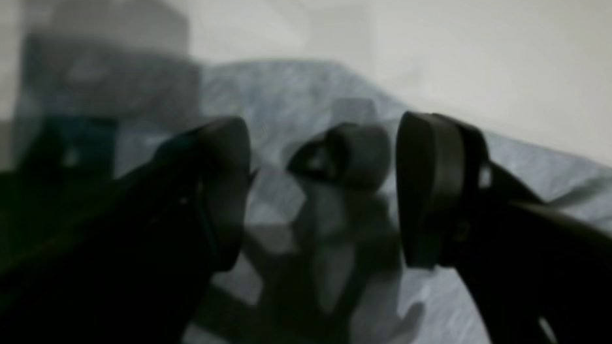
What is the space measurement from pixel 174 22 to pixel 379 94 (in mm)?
87

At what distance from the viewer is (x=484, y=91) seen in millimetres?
187

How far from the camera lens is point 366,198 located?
5.71 inches

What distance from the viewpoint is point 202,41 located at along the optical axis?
139 millimetres

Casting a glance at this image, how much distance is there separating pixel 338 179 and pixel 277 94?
0.138 ft

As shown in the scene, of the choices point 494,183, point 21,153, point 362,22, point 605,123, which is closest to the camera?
point 494,183

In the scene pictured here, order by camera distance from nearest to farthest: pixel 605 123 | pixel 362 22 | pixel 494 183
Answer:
pixel 494 183 < pixel 362 22 < pixel 605 123

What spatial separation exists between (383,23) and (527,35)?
0.102 m

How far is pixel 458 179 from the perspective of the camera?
7.7 cm

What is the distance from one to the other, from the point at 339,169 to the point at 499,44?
13.0cm

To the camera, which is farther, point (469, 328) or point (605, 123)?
point (605, 123)

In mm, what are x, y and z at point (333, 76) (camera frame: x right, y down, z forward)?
(12, -41, 153)

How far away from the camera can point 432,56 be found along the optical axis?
17.6 cm

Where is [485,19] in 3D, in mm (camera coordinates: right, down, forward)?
(101, -85, 191)

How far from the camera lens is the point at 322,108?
14.8 cm

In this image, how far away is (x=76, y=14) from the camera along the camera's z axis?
4.91 inches

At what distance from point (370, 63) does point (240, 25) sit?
0.197ft

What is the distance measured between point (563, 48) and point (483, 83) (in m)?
0.080

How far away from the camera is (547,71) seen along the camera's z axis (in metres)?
0.207

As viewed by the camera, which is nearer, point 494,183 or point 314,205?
point 494,183

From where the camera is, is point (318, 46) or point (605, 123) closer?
point (318, 46)

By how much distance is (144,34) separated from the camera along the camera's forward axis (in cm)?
13.2

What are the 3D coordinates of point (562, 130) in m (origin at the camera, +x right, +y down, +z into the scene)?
(0.159, -0.025, 0.208)
